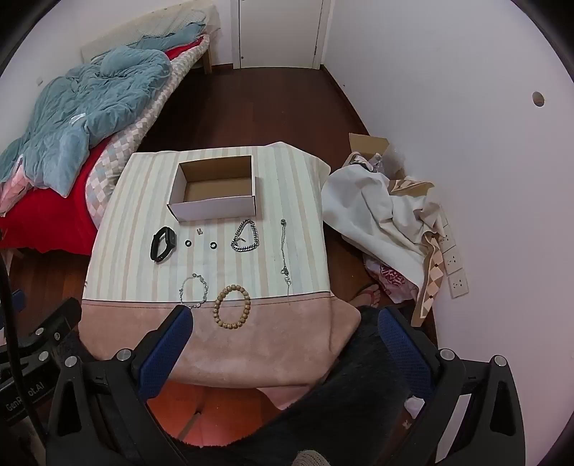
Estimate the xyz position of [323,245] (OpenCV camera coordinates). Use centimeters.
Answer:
(8.0, 0.3, 46.1)

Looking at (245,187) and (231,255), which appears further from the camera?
(245,187)

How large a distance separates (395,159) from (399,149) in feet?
0.246

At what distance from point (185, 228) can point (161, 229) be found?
2.15 inches

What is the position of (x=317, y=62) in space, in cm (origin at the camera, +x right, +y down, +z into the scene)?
(34.7, -198.6, 180.3)

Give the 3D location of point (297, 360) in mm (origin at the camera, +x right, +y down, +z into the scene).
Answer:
(22, 208, 355)

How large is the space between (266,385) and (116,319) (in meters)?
0.338

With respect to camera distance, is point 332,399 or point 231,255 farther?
point 231,255

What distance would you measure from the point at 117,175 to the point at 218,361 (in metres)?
0.646

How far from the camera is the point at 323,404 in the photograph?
256mm

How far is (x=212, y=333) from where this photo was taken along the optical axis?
364 mm

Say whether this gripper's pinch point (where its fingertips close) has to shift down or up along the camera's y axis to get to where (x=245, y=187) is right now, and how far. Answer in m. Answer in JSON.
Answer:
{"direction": "up", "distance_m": 0.169}

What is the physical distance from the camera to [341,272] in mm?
900

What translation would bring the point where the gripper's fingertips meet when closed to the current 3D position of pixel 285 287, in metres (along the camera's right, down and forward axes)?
(-0.001, 0.047, 0.285)

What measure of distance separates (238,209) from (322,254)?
0.197 metres

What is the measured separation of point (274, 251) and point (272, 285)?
2.81 inches

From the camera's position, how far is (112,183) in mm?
521

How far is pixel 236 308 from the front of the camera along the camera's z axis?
1.278ft

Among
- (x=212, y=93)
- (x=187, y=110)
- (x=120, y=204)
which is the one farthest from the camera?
(x=212, y=93)

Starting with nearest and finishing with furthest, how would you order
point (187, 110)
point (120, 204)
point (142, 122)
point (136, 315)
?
point (136, 315) → point (120, 204) → point (142, 122) → point (187, 110)

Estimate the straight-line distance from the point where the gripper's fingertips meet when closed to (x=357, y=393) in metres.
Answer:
0.245

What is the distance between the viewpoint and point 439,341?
69.1 cm

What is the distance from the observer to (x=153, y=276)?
15.73 inches

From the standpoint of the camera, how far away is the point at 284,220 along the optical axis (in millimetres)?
473

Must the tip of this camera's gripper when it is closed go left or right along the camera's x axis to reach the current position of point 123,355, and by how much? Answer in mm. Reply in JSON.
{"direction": "left", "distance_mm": 64}

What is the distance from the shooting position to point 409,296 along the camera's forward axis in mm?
762
